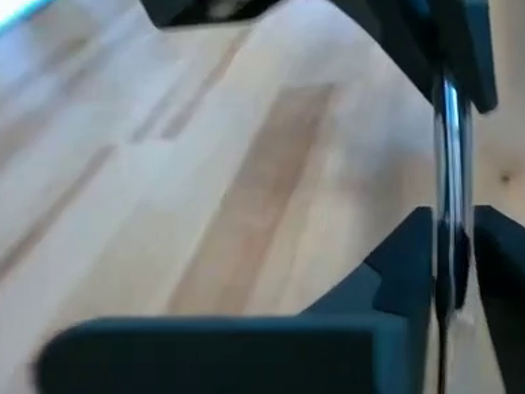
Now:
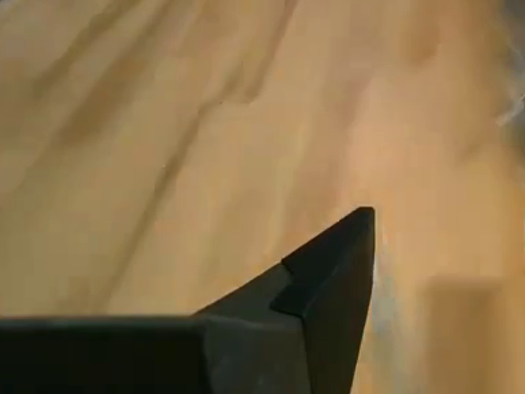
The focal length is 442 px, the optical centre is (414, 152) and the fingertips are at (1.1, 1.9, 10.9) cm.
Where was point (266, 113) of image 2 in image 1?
[185, 145]
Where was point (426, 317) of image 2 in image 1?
out of view
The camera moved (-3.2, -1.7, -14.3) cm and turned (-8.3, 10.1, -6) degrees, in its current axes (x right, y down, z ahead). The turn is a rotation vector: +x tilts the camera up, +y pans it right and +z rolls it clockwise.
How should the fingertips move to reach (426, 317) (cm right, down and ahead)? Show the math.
Match in image 1: out of view, so can't triangulate
Depth ≈ 23.0 cm
Right of the camera = (x − centre x) × depth / focal length = (426 − 414) × 23.0 / 442 = 0.6 cm
Down from the camera = (y − centre y) × depth / focal length = (317 − 152) × 23.0 / 442 = 8.6 cm
From the fingertips = (right, down, depth) − fingertips = (0.6, 8.6, 23.0) − (1.1, 1.9, 10.9) = (-0.5, 6.7, 12.1) cm
Would closing now pinch that exact spot? no
